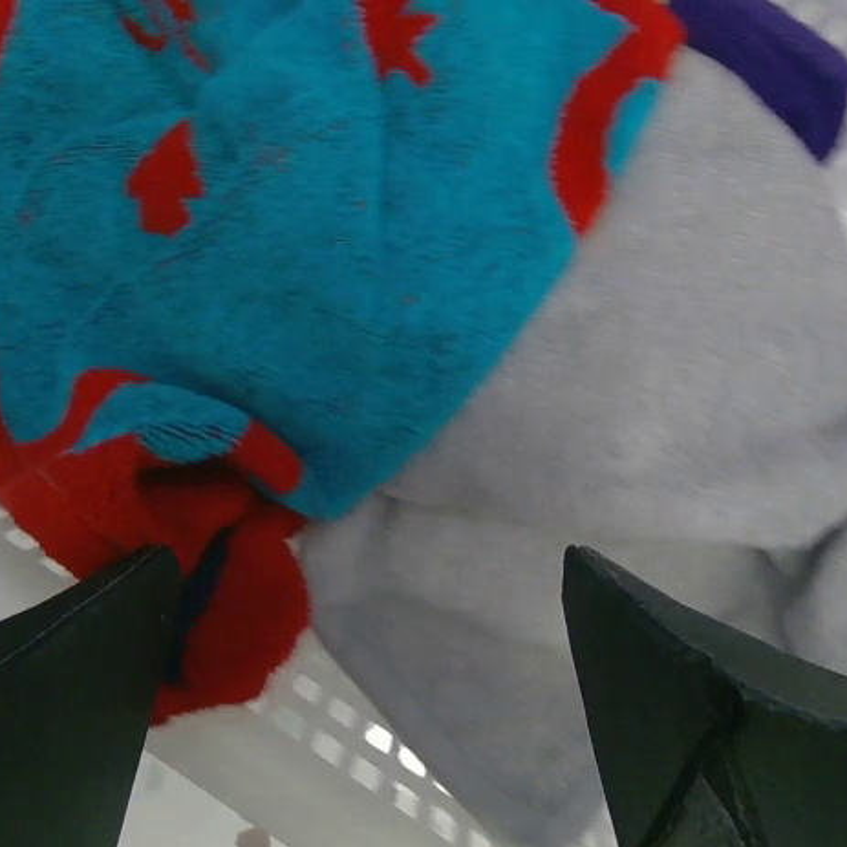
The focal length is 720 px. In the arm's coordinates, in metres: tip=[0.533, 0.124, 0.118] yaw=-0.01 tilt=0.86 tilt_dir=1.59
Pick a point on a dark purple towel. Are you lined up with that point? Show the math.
Dark purple towel: pixel (794, 72)
Going straight down, the gripper lands at: (380, 538)
Gap right in the picture: about 0.114 m
Gap up in the picture: about 0.129 m
Picture right, in the arm's axes = (cos(yaw), sin(yaw)) = (cos(-0.01), sin(-0.01)) = (1.000, -0.010)
Picture up, in the arm's axes = (-sin(yaw), cos(yaw)) = (0.010, 1.000)
Move = gap right * picture right + gap up * picture up = 0.114 * (1.000, -0.010) + 0.129 * (0.010, 1.000) = (0.115, 0.128) m
New position = tip + move = (0.533, 0.124) + (0.115, 0.128) = (0.648, 0.252) m
Length of the move = sqrt(0.115^2 + 0.128^2) = 0.172 m
Lined up (within 0.02 m)? 0.172 >= 0.02, so no
